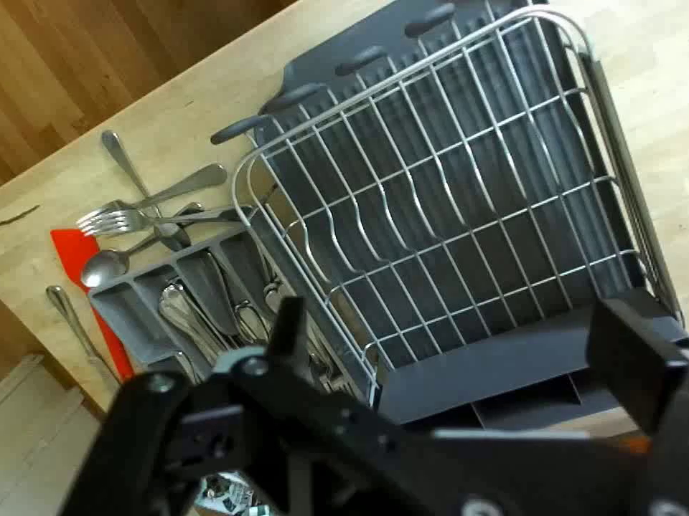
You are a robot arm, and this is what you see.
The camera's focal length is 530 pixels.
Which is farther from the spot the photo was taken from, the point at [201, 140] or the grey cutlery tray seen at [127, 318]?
grey cutlery tray seen at [127, 318]
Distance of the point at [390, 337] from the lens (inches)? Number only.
24.2
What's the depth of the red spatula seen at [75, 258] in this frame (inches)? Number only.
26.5
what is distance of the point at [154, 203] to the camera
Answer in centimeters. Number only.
62.4
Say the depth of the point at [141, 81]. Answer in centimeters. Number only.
148.3
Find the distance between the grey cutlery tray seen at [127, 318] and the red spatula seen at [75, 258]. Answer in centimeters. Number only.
10.0
